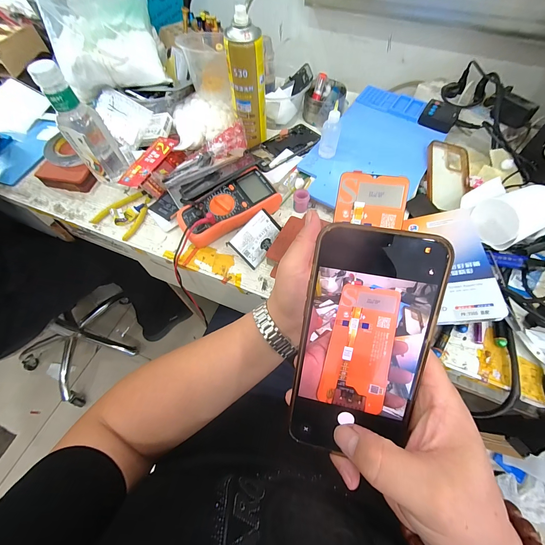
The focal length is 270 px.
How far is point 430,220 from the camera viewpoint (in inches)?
17.59

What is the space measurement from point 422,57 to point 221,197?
65.6 centimetres

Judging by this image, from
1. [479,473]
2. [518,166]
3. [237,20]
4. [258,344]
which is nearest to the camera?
[479,473]

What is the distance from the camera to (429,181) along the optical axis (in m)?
0.515

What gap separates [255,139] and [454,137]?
45.6 centimetres

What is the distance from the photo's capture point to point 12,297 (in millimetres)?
612

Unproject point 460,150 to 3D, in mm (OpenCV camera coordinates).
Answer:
(393, -255, 562)

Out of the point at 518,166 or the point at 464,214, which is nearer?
the point at 464,214

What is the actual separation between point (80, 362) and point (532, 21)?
171.3cm

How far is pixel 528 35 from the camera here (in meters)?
0.557

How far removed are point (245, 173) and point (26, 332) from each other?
719 mm

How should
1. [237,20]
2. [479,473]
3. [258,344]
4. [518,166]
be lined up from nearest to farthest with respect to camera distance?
[479,473] → [258,344] → [237,20] → [518,166]

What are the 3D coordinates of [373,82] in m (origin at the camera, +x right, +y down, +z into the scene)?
(0.287, -0.540, 0.772)

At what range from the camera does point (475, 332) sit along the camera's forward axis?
39.7 cm

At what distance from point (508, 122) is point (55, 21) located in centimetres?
94.3

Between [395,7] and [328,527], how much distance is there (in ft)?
3.110

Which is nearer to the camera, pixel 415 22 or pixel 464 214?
pixel 464 214

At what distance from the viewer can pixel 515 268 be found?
42.9 cm

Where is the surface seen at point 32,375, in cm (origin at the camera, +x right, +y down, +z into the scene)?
(-101.8, 43.6, 115.2)

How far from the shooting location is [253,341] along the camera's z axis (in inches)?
11.50

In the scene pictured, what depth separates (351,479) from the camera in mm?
184

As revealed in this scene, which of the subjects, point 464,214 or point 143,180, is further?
point 143,180

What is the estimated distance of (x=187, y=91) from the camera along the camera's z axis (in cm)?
63.8
